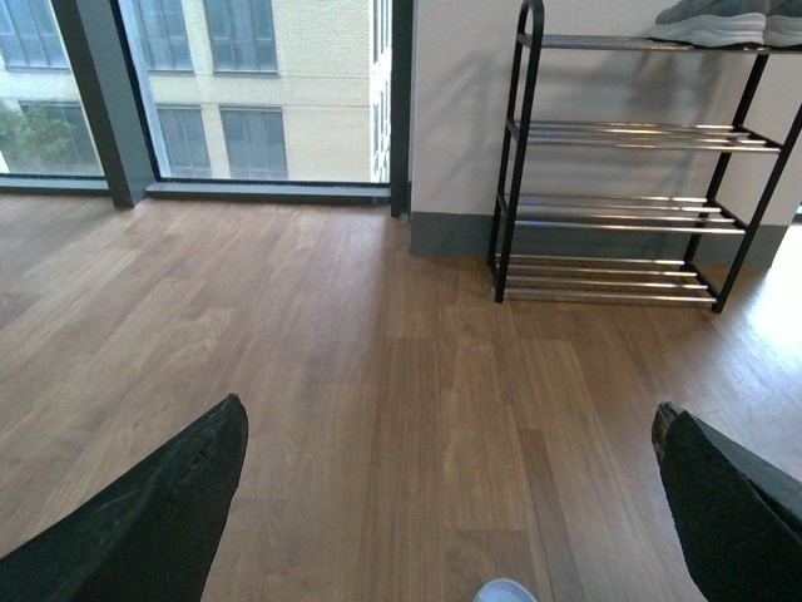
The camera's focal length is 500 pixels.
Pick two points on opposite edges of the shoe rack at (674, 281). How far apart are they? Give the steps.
True size ≈ 51.0 cm
Opposite edges: (630, 301), (664, 42)
Size in the image = √((664 − 630)² + (301 − 42)²) = 261 px
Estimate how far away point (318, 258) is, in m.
1.239
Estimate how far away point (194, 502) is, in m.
0.079
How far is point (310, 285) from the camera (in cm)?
113.0
